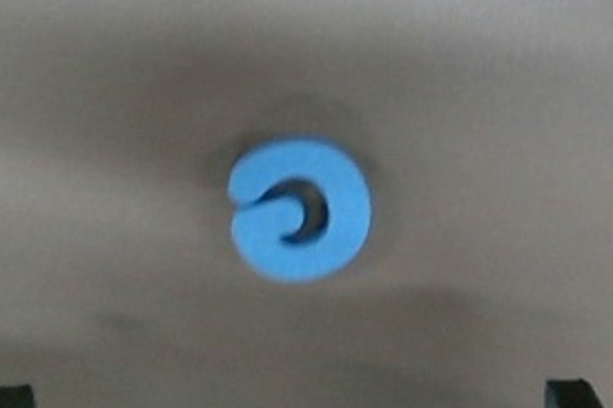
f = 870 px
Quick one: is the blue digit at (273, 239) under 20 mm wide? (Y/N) N
